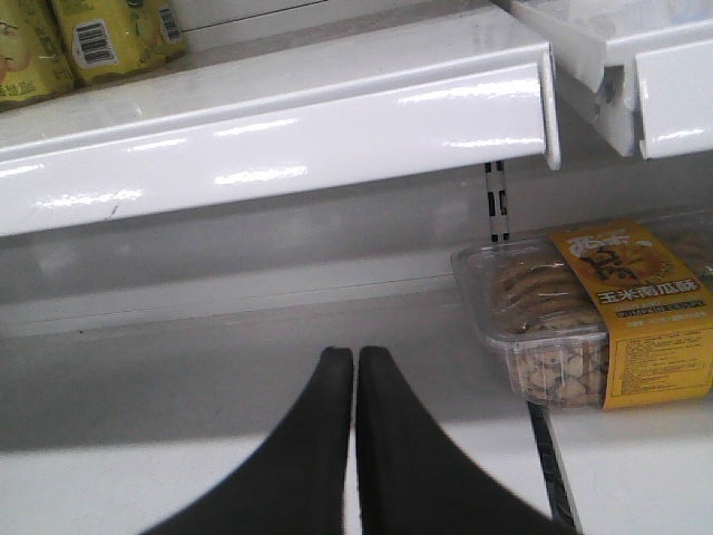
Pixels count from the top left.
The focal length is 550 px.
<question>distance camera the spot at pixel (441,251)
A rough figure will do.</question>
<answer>60 cm</answer>
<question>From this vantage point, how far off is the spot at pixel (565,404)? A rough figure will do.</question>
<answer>42 cm</answer>
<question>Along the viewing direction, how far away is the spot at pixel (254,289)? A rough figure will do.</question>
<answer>65 cm</answer>
